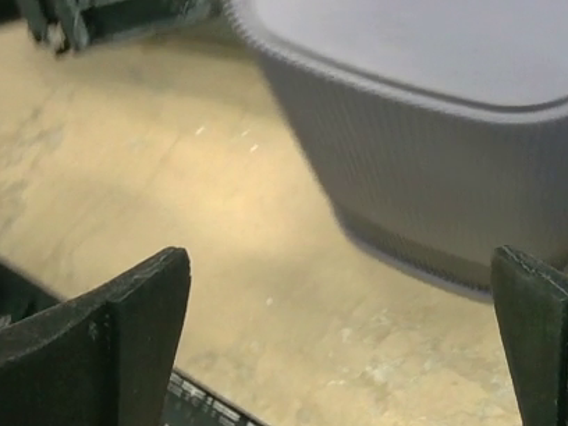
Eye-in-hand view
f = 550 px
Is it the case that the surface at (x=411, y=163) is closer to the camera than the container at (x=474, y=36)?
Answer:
no
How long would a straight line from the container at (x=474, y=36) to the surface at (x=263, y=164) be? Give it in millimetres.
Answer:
roughly 375 mm
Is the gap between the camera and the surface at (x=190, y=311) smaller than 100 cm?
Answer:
yes
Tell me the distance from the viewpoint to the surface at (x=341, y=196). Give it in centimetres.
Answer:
Close to 40.5 cm.
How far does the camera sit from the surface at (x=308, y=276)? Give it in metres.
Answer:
Looks like 0.525 m.
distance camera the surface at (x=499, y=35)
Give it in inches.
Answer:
Maybe 8.4 in.
